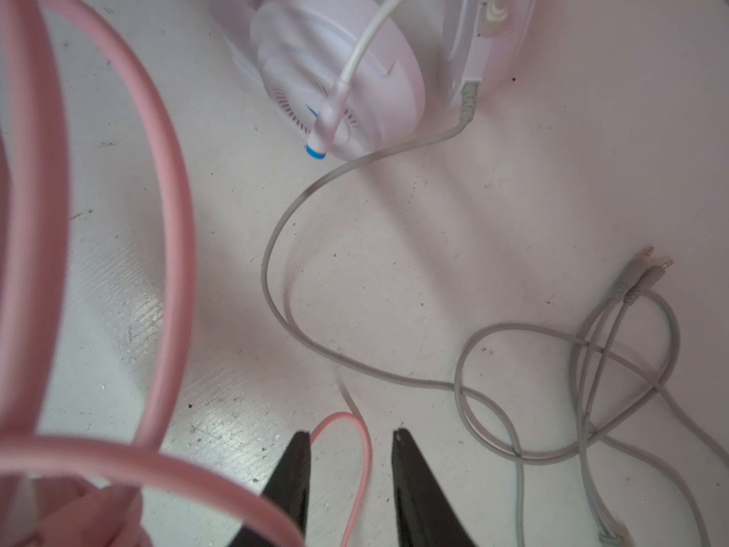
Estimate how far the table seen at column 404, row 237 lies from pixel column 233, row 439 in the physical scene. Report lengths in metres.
0.180 m
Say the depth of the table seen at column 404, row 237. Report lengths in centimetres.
22.4 cm
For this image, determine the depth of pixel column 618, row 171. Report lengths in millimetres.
236 mm
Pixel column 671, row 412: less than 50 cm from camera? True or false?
True
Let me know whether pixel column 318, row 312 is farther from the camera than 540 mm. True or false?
False
